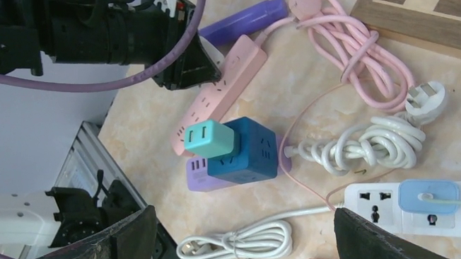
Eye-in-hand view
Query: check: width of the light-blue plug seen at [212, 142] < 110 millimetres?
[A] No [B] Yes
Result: B
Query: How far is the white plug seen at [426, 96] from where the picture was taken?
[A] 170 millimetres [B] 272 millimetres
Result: B
